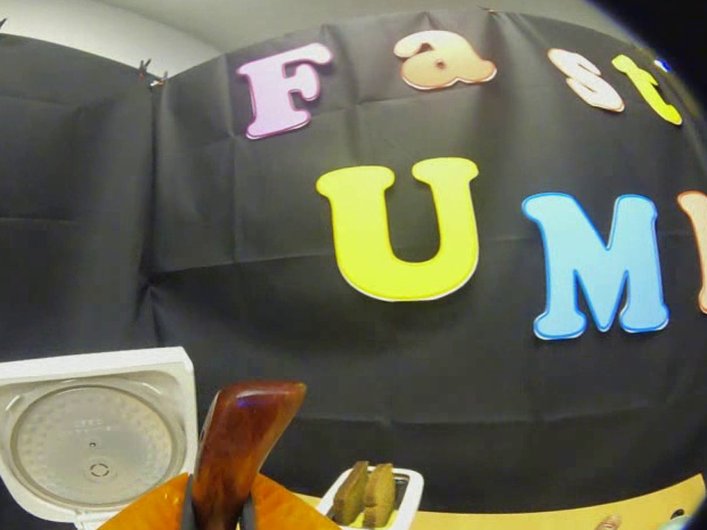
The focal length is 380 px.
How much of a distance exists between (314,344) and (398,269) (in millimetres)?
272

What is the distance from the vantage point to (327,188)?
2.762 feet

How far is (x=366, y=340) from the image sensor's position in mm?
783

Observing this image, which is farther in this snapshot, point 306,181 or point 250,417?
point 306,181

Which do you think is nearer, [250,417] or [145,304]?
[250,417]

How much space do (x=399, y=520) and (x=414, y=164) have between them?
75.3 centimetres

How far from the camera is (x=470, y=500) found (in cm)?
63.1

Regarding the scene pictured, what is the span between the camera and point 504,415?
66.3 centimetres

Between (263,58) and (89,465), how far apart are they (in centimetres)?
128.3

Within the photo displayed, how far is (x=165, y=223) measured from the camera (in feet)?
3.448

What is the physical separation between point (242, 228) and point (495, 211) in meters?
0.636

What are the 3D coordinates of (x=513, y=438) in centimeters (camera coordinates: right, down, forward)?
(38.0, 37.0, 64.5)

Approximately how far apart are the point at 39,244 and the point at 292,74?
3.101ft

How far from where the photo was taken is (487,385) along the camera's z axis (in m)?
0.688

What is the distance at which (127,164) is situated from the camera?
1.058 meters

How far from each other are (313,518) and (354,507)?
0.352 meters

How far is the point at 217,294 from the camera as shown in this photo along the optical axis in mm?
925

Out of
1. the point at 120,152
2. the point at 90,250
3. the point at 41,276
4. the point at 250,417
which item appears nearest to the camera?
the point at 250,417

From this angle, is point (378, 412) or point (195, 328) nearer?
point (378, 412)

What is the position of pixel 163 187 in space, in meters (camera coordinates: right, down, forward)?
(-0.602, -0.315, 1.078)

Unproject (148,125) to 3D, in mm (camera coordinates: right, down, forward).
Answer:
(-732, -665, 1193)

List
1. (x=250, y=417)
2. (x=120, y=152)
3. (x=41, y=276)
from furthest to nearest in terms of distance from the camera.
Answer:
1. (x=120, y=152)
2. (x=41, y=276)
3. (x=250, y=417)

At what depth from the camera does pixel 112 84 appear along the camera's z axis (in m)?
1.061
